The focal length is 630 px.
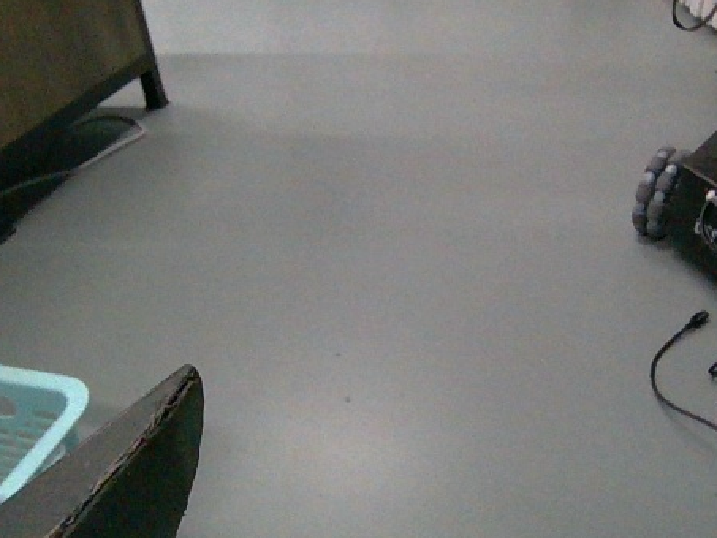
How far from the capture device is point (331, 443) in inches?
30.38

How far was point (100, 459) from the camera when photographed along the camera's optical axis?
0.258ft

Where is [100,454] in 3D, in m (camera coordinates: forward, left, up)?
(0.080, 0.031, -0.023)

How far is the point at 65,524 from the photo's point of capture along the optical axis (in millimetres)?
70

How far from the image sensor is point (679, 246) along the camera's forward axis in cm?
96.6

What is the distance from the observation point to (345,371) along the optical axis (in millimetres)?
867

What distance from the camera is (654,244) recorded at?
1.07m

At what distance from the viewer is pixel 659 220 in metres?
1.01

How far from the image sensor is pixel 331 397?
83.0 centimetres

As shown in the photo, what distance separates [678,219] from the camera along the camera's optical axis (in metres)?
0.96
